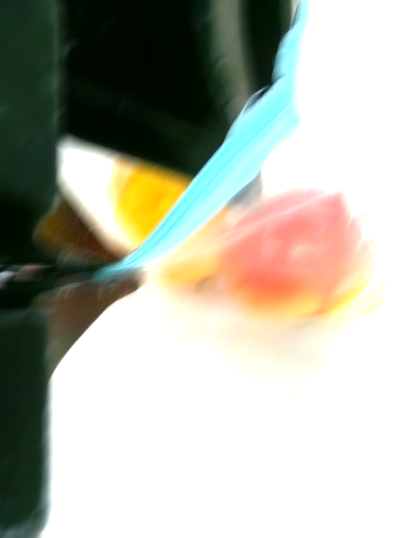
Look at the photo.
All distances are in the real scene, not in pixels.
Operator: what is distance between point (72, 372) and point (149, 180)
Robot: ~0.113 metres.
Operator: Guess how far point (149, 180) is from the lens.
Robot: ~0.202 metres.
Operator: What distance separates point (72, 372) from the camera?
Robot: ~0.214 metres.
